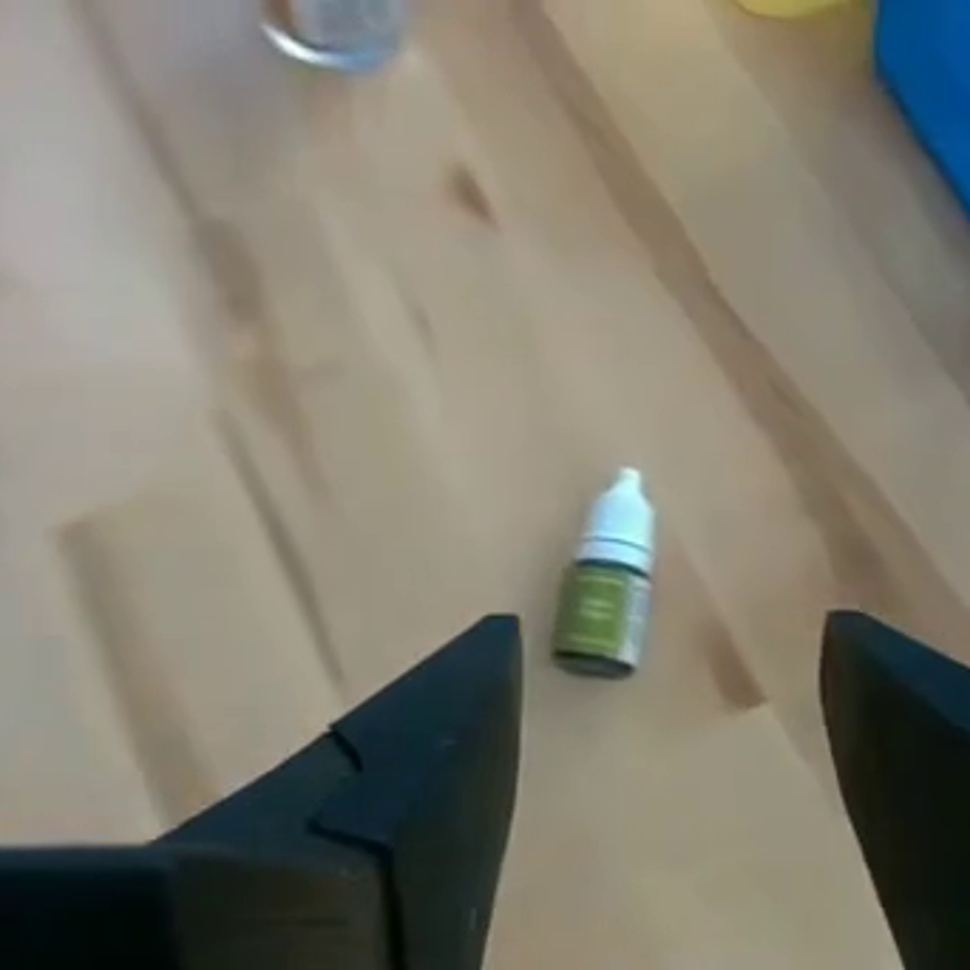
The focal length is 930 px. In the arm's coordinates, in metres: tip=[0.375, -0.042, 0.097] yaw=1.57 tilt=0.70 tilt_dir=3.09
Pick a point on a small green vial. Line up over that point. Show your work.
Small green vial: pixel (599, 628)
Spot straight below the gripper: (629, 744)
Offset right in the image ≈ -0.008 m
Offset up in the image ≈ 0.023 m
Image right, in the arm's axes = (cos(yaw), sin(yaw)) = (cos(1.57), sin(1.57)) = (0.001, 1.000)
Image up, in the arm's axes = (-sin(yaw), cos(yaw)) = (-1.000, 0.001)
Move = offset right * image right + offset up * image up = -0.008 * (0.001, 1.000) + 0.023 * (-1.000, 0.001) = (-0.023, -0.008) m
Goal = tip + move = (0.375, -0.042) + (-0.023, -0.008) = (0.352, -0.050) m
Distance to move = sqrt((-0.023)^2 + (-0.008)^2) = 0.024 m
Lined up before the move (within 0.02 m)? 0.024 >= 0.02, so no
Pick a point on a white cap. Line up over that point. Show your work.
White cap: pixel (619, 534)
Spot straight below the gripper: (629, 744)
Offset right in the image ≈ -0.004 m
Offset up in the image ≈ 0.045 m
Image right, in the arm's axes = (cos(yaw), sin(yaw)) = (cos(1.57), sin(1.57)) = (0.001, 1.000)
Image up, in the arm's axes = (-sin(yaw), cos(yaw)) = (-1.000, 0.001)
Move = offset right * image right + offset up * image up = -0.004 * (0.001, 1.000) + 0.045 * (-1.000, 0.001) = (-0.045, -0.004) m
Goal = tip + move = (0.375, -0.042) + (-0.045, -0.004) = (0.330, -0.046) m
Distance to move = sqrt((-0.045)^2 + (-0.004)^2) = 0.045 m
Lined up before the move (within 0.02 m)? 0.045 >= 0.02, so no
